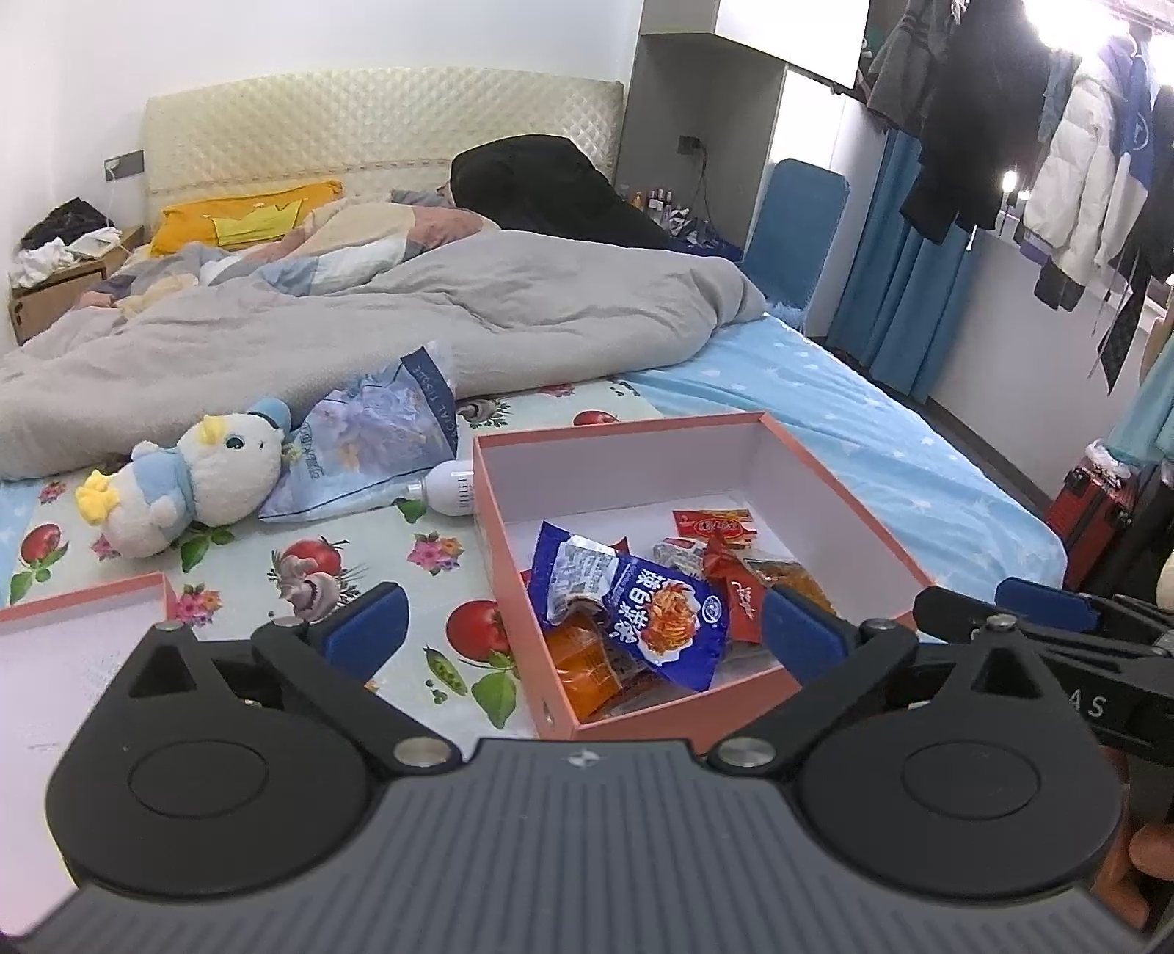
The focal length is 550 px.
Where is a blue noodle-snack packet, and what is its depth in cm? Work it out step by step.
Location: (662, 614)
Edges: (531, 568), (724, 646)
Size in pixels = sqrt((724 - 531)^2 + (646 - 568)^2) = 208 px
Physical size ≈ 17.1 cm
Distance from the camera = focal length * physical size / size in pixels = 550 * 17.1 / 208 = 45.2 cm
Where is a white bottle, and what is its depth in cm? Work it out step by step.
Location: (446, 492)
Edges: (439, 464), (439, 512)
Size in pixels = 512 - 464 = 48 px
Physical size ≈ 5.0 cm
Distance from the camera = focal length * physical size / size in pixels = 550 * 5.0 / 48 = 57.3 cm
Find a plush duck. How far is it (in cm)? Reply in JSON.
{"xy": [221, 468], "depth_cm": 46.5}
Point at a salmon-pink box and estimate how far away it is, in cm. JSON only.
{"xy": [601, 481], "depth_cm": 59.1}
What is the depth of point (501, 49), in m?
1.619
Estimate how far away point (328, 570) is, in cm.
49.2
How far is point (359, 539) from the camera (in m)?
0.533
